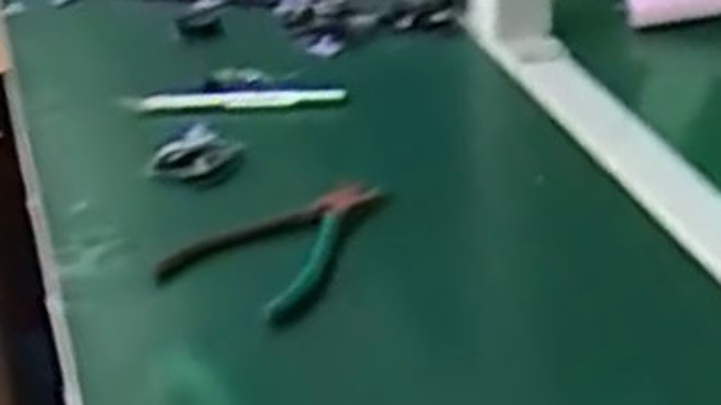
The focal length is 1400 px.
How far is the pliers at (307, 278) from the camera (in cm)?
69.4
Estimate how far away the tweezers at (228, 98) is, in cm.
86.2
